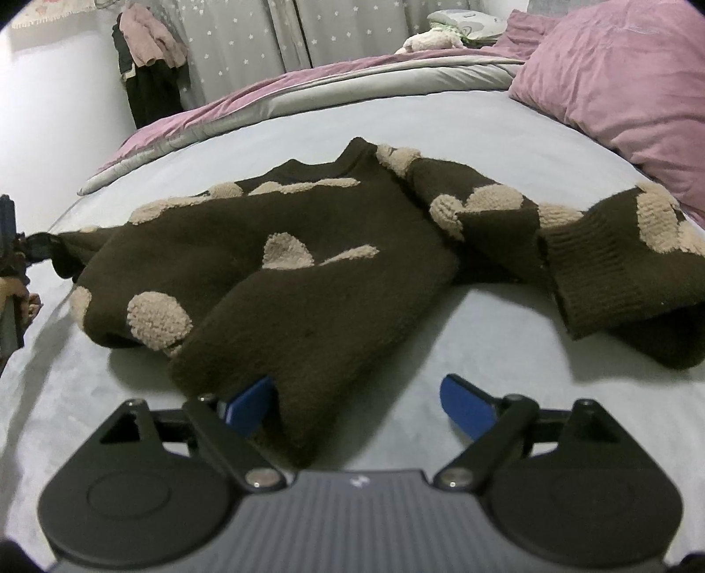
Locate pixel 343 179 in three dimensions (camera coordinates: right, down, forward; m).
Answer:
(-0.016, -0.122, 0.306)

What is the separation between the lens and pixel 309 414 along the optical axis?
0.14m

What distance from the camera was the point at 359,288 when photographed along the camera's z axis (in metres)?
0.19

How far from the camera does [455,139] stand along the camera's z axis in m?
0.43

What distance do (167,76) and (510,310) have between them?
268.6 cm

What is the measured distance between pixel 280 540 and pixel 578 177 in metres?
0.42

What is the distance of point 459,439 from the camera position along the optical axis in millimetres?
148

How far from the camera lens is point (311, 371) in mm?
157

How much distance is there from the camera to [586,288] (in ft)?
0.47

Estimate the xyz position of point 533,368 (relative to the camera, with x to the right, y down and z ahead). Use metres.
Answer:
(0.099, 0.037, 0.165)

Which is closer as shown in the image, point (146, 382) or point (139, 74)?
point (146, 382)

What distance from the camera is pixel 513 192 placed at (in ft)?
0.69

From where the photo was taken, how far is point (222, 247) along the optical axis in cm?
23.3

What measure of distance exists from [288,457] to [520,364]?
0.440ft

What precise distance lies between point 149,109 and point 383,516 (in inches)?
107.81

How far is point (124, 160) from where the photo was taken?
0.94 metres

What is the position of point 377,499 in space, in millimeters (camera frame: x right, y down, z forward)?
(3, 35, 50)

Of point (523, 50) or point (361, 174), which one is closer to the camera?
point (361, 174)

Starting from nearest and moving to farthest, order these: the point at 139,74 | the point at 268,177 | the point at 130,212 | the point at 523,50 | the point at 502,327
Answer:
the point at 502,327 < the point at 268,177 < the point at 130,212 < the point at 523,50 < the point at 139,74

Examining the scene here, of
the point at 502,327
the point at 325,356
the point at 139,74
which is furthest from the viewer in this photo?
the point at 139,74

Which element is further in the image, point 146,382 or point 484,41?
point 484,41

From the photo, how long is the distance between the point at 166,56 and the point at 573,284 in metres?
2.73

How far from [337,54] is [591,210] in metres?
2.26
